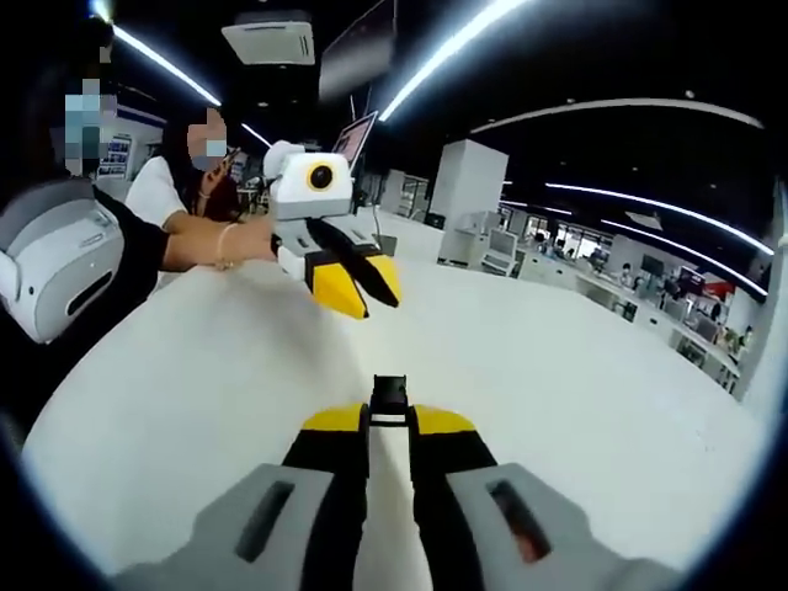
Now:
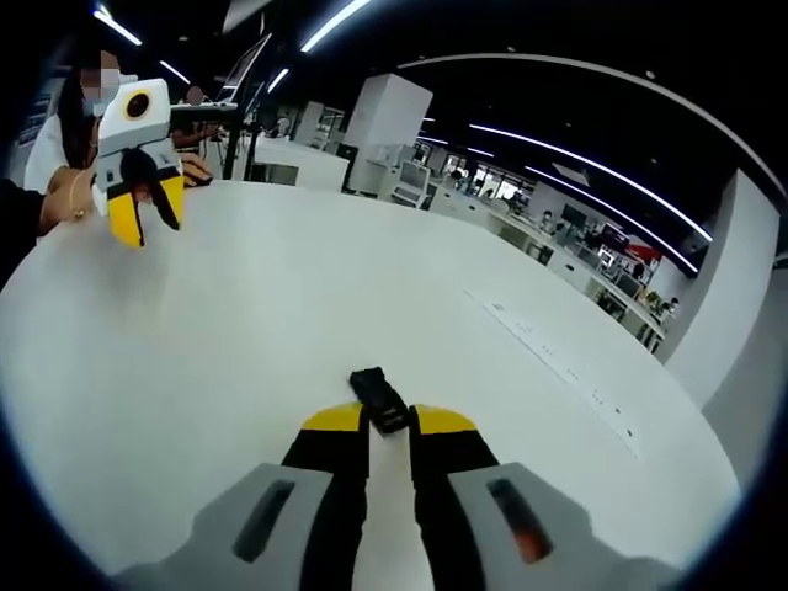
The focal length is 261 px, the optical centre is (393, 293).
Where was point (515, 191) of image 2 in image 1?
[595, 247]
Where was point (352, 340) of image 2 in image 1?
[537, 391]
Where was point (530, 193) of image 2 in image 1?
[608, 248]
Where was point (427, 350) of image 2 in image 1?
[579, 395]
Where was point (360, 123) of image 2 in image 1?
[444, 191]
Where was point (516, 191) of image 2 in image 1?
[596, 247]
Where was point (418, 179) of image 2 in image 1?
[506, 246]
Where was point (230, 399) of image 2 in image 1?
[483, 432]
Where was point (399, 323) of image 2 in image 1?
[558, 378]
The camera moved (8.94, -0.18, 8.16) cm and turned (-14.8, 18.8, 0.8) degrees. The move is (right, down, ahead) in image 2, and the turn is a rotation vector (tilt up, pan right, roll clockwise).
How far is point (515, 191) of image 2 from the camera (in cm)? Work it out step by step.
In image 1: (595, 247)
Lens distortion: too large to triangulate
Depth by eye ≈ 482.3 cm
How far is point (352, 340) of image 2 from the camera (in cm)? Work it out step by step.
In image 1: (537, 391)
Lens distortion: too large to triangulate
Depth by eye ≈ 17.7 cm
